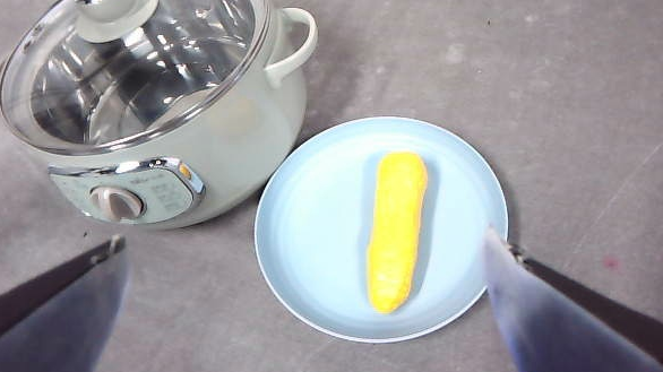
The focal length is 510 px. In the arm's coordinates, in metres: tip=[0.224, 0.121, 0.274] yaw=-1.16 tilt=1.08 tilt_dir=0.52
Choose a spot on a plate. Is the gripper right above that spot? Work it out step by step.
Plate: at (312, 223)
Going straight down, the gripper lands: below the image
Error right in the image: about -0.047 m
Error up in the image: about 0.170 m
Image right, in the arm's axes = (cos(yaw), sin(yaw)) = (cos(-1.16), sin(-1.16)) = (0.399, -0.917)
Image up, in the arm's axes = (-sin(yaw), cos(yaw)) = (0.917, 0.399)
Move = error right * image right + error up * image up = -0.047 * (0.399, -0.917) + 0.170 * (0.917, 0.399) = (0.137, 0.111) m
Goal = tip + move = (0.224, 0.121) + (0.137, 0.111) = (0.361, 0.232) m
Length of the move = sqrt(0.137^2 + 0.111^2) = 0.176 m
Lined up (within 0.02 m)? 0.176 >= 0.02, so no
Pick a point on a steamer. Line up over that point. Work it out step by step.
Steamer: at (166, 124)
Going straight down, the gripper lands: below the image
Error right in the image: about -0.127 m
Error up in the image: about 0.181 m
Image right, in the arm's axes = (cos(yaw), sin(yaw)) = (cos(-1.16), sin(-1.16)) = (0.399, -0.917)
Image up, in the arm's axes = (-sin(yaw), cos(yaw)) = (0.917, 0.399)
Move = error right * image right + error up * image up = -0.127 * (0.399, -0.917) + 0.181 * (0.917, 0.399) = (0.115, 0.189) m
Goal = tip + move = (0.224, 0.121) + (0.115, 0.189) = (0.339, 0.310) m
Length of the move = sqrt(0.115^2 + 0.189^2) = 0.221 m
Already lined up (within 0.02 m)? 0.221 >= 0.02, so no
